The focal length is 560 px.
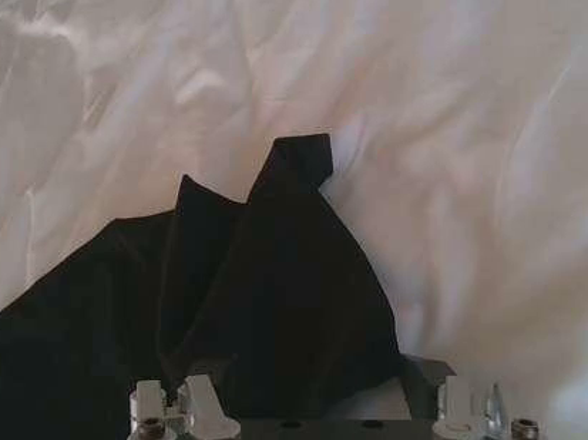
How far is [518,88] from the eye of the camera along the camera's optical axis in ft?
0.790

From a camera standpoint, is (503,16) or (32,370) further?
(32,370)

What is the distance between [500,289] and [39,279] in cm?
31.2

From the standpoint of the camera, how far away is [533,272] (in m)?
0.197

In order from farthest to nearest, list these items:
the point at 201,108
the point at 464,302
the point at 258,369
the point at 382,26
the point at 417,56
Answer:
the point at 201,108 > the point at 382,26 > the point at 417,56 > the point at 258,369 > the point at 464,302

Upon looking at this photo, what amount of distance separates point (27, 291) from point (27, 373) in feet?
0.230

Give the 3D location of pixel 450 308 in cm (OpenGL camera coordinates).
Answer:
(5.9, -3.4, -21.0)

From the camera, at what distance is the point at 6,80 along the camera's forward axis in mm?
704

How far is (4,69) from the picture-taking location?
0.744m

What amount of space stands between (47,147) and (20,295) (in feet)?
0.572

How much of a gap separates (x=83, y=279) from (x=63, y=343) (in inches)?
1.73

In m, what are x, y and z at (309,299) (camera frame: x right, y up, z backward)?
(0.007, -0.036, -0.249)

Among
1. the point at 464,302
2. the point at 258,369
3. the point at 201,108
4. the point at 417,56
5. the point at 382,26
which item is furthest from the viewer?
the point at 201,108

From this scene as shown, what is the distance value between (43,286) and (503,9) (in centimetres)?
32.6

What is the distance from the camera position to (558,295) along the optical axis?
187 millimetres

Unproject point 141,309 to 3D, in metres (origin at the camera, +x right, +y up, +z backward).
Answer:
(-0.087, -0.051, -0.316)

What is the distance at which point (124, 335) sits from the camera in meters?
0.310

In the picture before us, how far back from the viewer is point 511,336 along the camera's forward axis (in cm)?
19.0

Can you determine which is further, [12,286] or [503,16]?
[12,286]

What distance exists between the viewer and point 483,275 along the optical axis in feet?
0.683

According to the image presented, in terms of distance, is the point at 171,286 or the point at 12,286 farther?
the point at 12,286

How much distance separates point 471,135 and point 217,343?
0.148 m

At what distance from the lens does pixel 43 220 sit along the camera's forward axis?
0.434m
